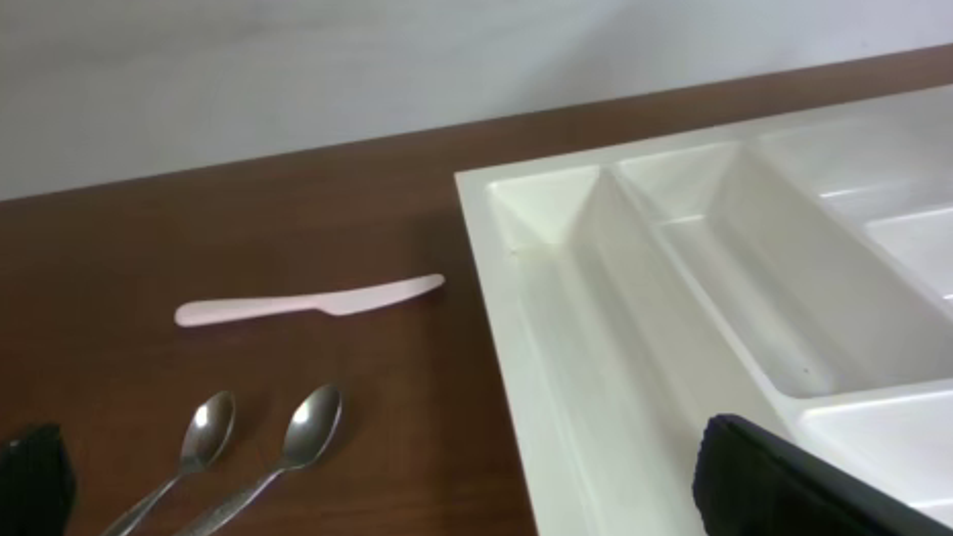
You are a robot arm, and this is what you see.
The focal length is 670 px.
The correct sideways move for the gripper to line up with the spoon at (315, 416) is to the left.
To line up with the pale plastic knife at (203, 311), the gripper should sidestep left.
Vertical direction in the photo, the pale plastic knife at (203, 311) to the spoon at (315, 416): down.
